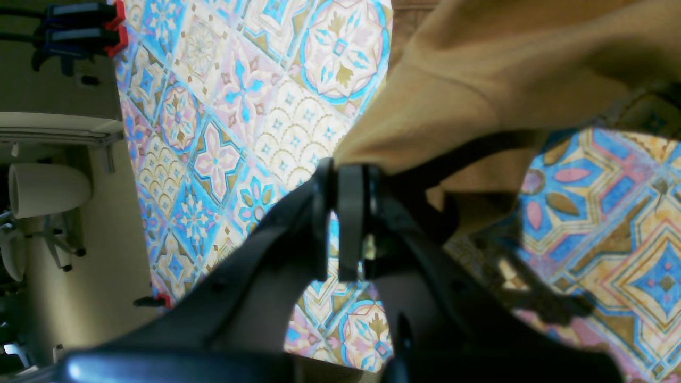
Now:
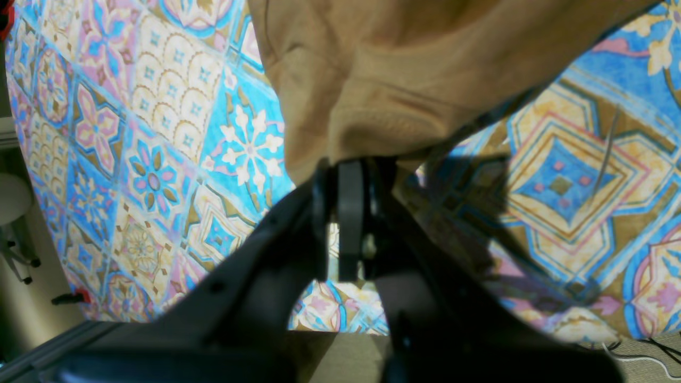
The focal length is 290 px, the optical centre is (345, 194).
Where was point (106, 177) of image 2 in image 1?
[214, 202]
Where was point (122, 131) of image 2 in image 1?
[240, 166]
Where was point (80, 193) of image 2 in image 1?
[186, 211]
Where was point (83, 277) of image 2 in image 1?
[169, 284]
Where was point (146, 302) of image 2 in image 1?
hidden
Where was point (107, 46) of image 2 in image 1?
[243, 97]
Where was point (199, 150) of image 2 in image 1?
hidden
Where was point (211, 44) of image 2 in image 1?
[341, 110]
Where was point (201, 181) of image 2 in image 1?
hidden
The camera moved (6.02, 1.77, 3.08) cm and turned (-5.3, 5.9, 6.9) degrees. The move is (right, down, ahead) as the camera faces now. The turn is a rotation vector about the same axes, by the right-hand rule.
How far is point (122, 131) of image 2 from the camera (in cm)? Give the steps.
Same point in image 1: (240, 166)
Lens distortion: small
With the camera's turn undone = (240, 166) rotated by (5.3, -5.9, -6.9) degrees = (199, 152)
Disparity in x = 199 - 122 = 77 px
Pixels from centre = 199 - 345 = -146 px
Depth = (focal length * move right - pixels from centre * move ahead) / disparity = (290 * 6.02 - (-146) * 3.08) / 77 = (1745.8 - (-449.68)) / 77 = 2195.48 / 77 = 28.5 cm
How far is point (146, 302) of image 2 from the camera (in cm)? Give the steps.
Same point in image 1: hidden, so can't triangulate
Estimated depth ≈ 33.1 cm
